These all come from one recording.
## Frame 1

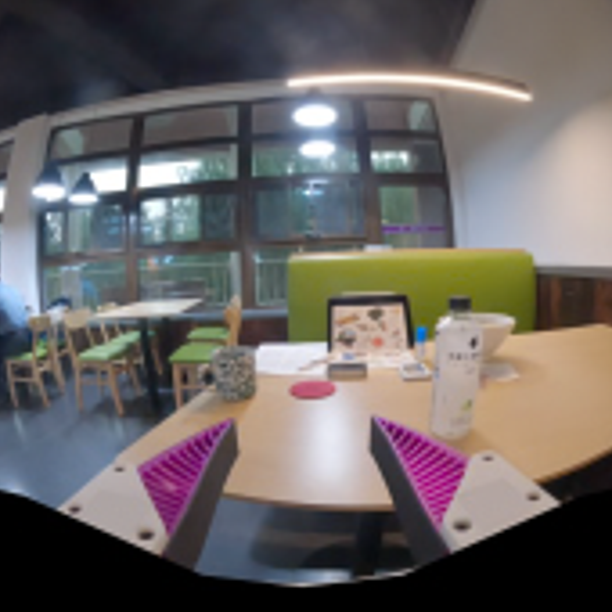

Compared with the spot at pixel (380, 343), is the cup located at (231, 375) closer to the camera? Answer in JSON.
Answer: {"estimate": true}
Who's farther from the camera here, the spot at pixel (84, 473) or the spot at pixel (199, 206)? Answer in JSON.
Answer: {"estimate": "spot at pixel (199, 206)"}
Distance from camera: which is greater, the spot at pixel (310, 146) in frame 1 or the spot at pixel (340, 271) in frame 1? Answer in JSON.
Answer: {"estimate": "spot at pixel (310, 146) in frame 1"}
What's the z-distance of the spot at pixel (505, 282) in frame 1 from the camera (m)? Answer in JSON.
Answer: {"estimate_m": 1.28}
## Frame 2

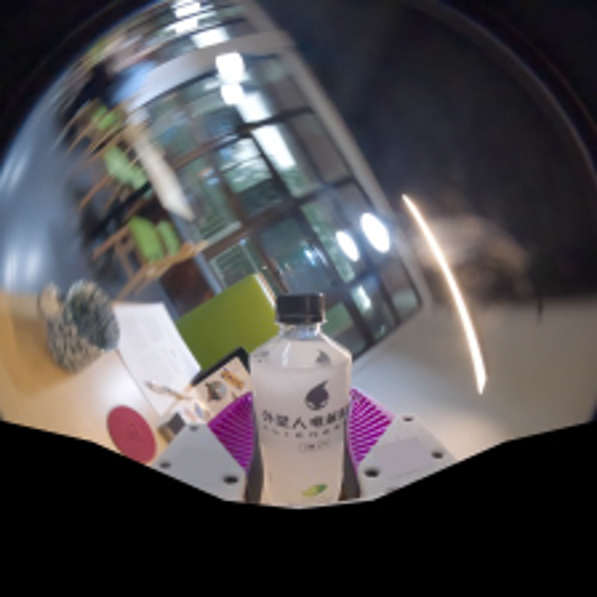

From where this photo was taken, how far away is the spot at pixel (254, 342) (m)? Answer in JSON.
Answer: {"estimate_m": 1.08}
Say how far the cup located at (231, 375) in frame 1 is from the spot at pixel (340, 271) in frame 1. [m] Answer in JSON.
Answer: {"estimate_m": 0.97}
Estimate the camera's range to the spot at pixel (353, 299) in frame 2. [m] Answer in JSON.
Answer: {"estimate_m": 3.06}
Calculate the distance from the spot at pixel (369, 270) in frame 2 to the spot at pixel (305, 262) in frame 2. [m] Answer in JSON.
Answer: {"estimate_m": 0.90}
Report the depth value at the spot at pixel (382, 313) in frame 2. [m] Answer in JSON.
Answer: {"estimate_m": 3.18}
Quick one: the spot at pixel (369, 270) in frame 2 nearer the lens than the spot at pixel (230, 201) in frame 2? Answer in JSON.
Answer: {"estimate": false}
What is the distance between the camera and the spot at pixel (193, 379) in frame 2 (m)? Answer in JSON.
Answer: {"estimate_m": 0.51}
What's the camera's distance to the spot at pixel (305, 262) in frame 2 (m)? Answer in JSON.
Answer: {"estimate_m": 2.86}
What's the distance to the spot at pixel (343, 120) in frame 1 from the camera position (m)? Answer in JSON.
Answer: {"estimate_m": 2.96}
